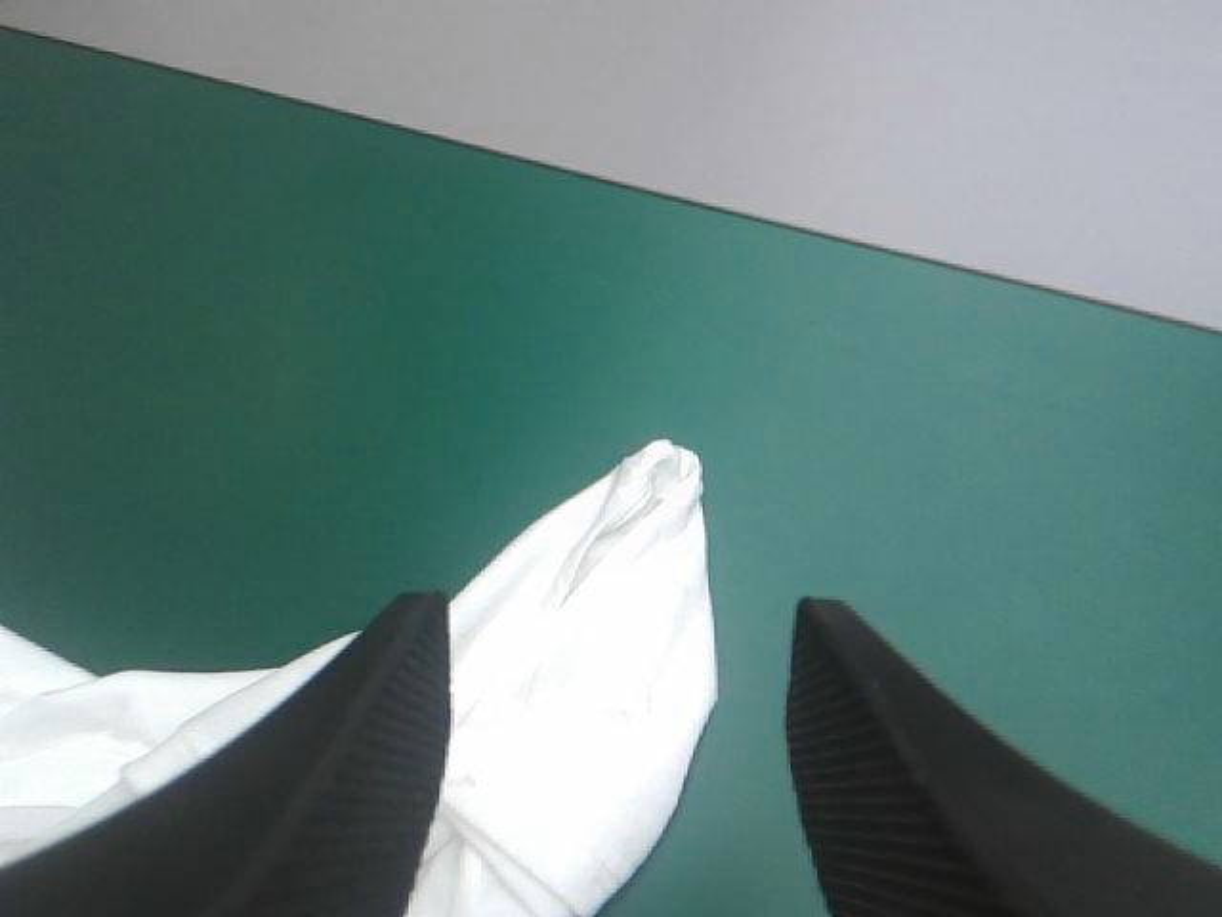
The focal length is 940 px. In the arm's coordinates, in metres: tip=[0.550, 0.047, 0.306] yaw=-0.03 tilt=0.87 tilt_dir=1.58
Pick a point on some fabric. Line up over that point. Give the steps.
Fabric: at (583, 667)
Where the gripper would land: (637, 824)
Gap right in the picture ≈ -0.017 m
Gap up in the picture ≈ 0.045 m
Picture right, in the arm's axes = (cos(yaw), sin(yaw)) = (cos(-0.03), sin(-0.03)) = (1.000, -0.030)
Picture up, in the arm's axes = (-sin(yaw), cos(yaw)) = (0.030, 1.000)
Move = gap right · picture right + gap up · picture up = -0.017 · (1.000, -0.030) + 0.045 · (0.030, 1.000) = (-0.016, 0.046) m
Target = tip + move = (0.550, 0.047) + (-0.016, 0.046) = (0.534, 0.093) m
Distance to move = √((-0.016)² + 0.046²) = 0.049 m
Already lined up (within 0.02 m)? 0.049 ≥ 0.02, so no
